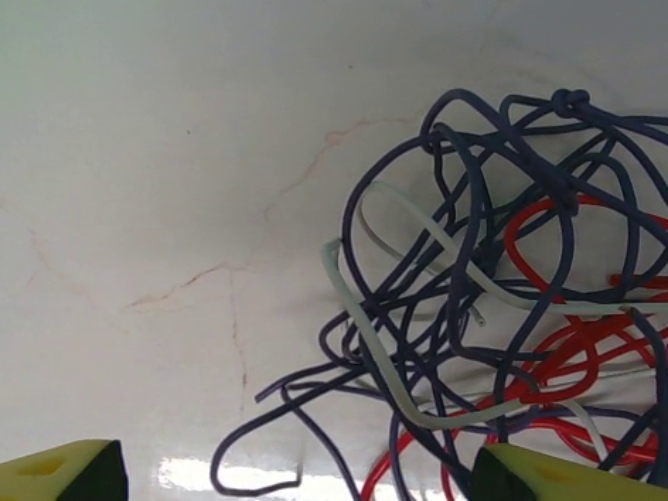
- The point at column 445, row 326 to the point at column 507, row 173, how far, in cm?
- 4.2 cm
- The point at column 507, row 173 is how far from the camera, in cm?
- 14.4 cm
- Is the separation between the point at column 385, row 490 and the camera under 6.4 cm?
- No
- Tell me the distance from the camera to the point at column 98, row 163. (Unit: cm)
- 17.2 cm
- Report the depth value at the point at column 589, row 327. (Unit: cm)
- 13.9 cm
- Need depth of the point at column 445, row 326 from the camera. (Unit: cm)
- 14.9 cm
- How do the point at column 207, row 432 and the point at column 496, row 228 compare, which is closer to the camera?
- The point at column 496, row 228
